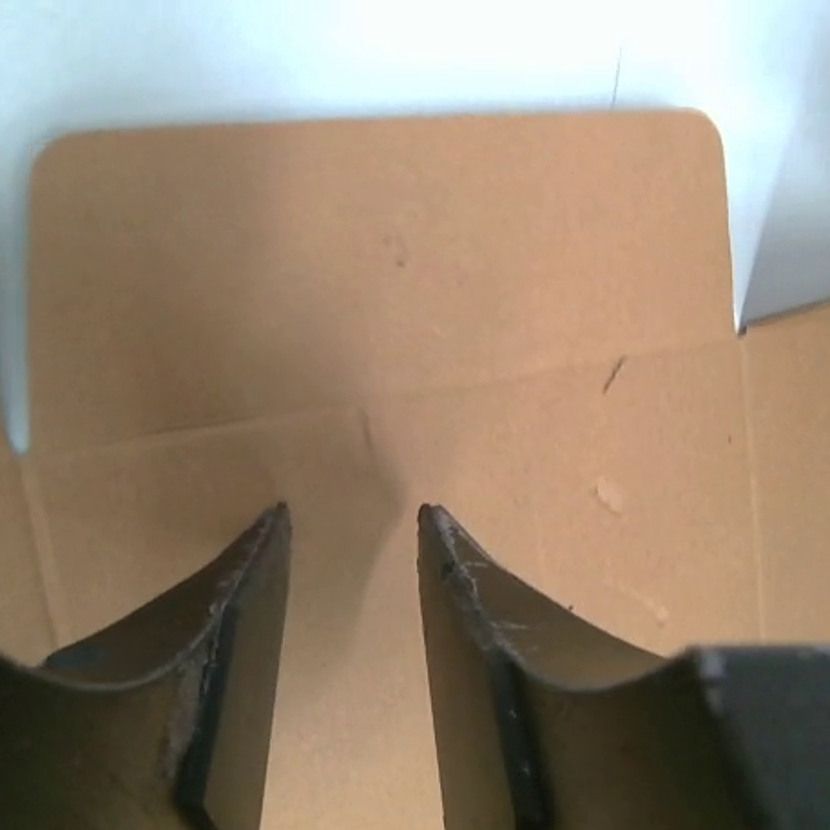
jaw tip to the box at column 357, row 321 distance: 46 mm
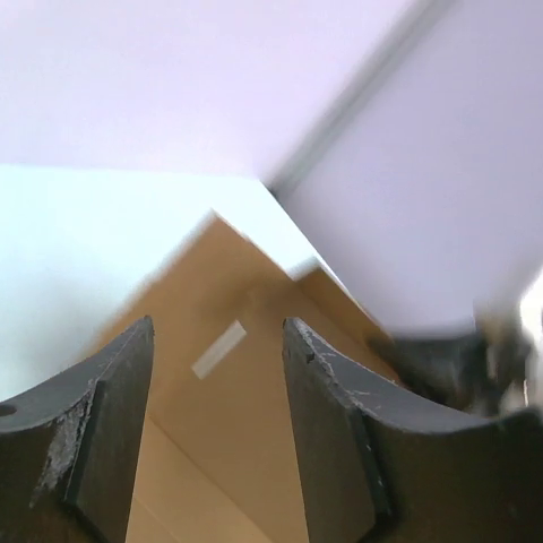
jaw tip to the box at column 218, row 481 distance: 300 mm
